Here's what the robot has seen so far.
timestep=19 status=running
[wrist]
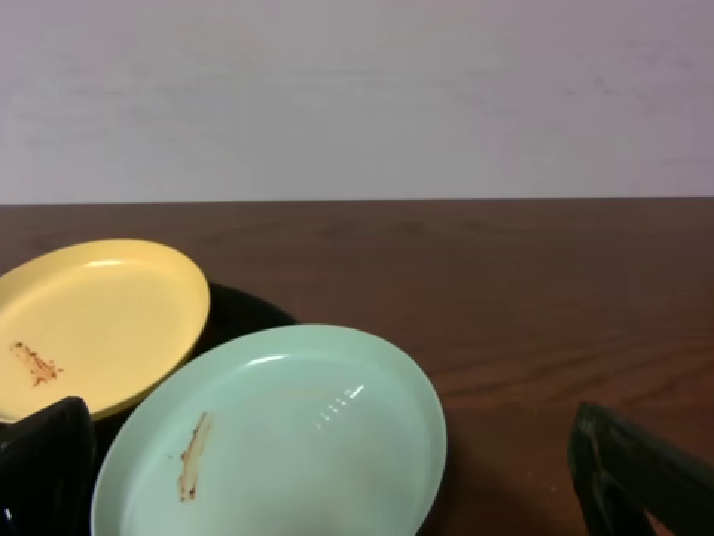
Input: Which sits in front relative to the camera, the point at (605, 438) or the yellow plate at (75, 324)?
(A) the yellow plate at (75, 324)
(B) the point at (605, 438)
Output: (B)
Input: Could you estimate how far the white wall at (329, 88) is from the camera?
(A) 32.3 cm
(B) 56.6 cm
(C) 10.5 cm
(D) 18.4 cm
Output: (B)
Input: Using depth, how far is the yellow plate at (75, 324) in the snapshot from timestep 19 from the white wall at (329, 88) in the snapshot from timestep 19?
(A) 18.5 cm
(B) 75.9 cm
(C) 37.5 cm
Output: (C)
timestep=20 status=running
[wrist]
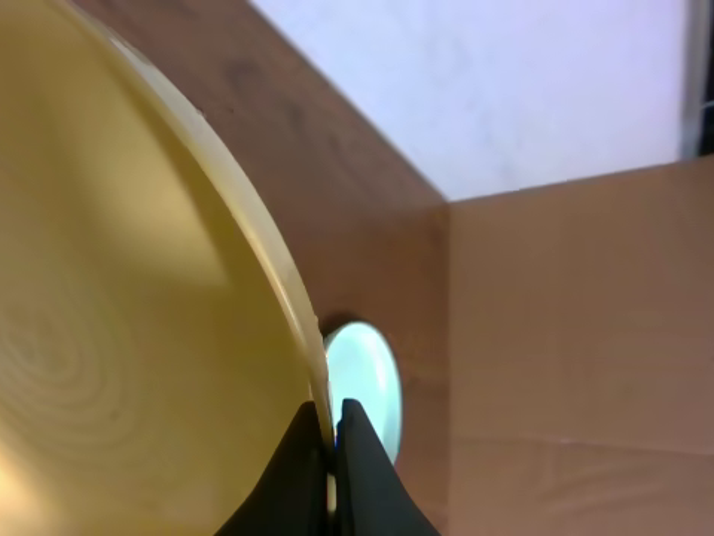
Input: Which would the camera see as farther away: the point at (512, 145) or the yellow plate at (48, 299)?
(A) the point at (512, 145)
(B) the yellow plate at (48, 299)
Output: (A)
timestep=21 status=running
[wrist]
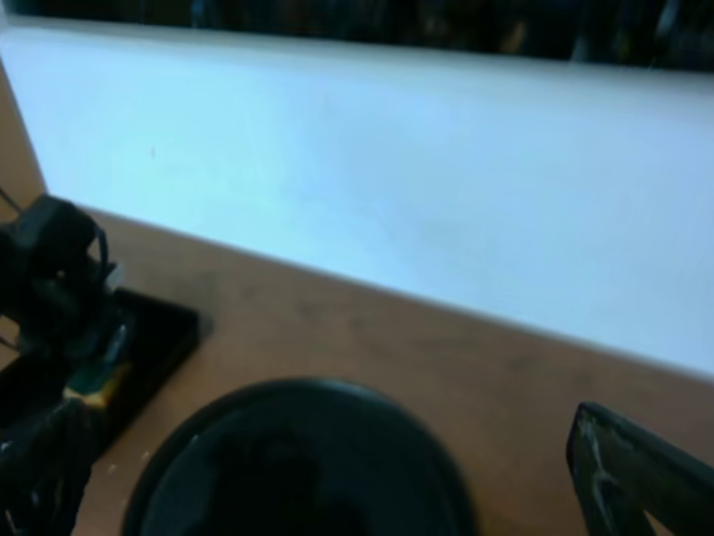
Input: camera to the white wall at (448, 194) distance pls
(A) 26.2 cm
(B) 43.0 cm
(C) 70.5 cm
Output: (C)
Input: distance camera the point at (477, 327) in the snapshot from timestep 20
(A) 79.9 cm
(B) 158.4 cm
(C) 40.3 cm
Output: (A)
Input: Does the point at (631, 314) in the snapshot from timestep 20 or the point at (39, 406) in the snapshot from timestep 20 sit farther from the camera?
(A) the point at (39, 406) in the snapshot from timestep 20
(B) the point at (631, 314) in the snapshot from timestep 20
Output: (B)
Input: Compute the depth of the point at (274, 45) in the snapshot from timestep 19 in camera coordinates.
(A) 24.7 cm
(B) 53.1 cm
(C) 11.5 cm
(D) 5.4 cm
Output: (B)
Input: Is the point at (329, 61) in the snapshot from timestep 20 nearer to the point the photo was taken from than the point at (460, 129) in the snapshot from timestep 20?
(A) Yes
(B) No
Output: (A)
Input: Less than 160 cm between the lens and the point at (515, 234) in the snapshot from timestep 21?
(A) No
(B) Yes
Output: (B)
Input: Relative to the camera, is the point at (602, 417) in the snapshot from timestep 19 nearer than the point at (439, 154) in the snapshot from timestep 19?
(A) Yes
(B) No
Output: (A)
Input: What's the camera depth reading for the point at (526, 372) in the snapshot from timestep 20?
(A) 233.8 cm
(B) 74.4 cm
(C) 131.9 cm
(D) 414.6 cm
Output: (B)
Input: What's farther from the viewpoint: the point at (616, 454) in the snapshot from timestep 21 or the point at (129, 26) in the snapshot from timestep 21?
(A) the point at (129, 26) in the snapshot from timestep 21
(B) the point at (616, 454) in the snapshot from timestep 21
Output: (A)
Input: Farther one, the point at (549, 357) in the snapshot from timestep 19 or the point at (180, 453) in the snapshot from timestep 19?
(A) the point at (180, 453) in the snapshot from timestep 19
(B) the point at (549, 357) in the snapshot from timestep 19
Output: (B)
